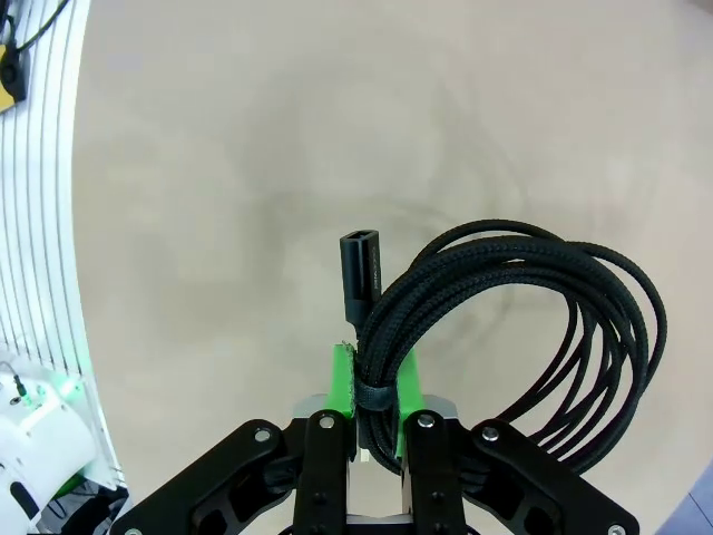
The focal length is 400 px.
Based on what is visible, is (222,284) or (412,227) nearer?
(412,227)

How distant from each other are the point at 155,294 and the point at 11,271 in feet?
1.315

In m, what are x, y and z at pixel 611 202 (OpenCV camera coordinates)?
(0.144, -0.043, 0.198)

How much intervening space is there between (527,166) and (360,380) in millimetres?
143

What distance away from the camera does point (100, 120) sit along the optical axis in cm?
20.4

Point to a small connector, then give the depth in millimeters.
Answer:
(359, 269), 137 millimeters

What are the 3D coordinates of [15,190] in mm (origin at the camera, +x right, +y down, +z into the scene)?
(-444, -113, 380)

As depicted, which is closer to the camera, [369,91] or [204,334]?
[369,91]

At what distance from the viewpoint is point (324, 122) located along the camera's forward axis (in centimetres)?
19.9

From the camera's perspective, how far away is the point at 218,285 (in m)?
0.234

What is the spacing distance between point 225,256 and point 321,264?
0.057m

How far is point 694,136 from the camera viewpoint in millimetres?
177

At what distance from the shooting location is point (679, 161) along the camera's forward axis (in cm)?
18.4

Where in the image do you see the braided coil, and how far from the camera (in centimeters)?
(535,302), 22.1 centimeters

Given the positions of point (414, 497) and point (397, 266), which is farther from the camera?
point (397, 266)

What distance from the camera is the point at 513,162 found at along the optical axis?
0.197 meters

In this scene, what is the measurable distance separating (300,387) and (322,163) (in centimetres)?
14.0

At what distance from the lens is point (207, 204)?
0.218 meters

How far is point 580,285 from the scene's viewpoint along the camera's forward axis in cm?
12.8
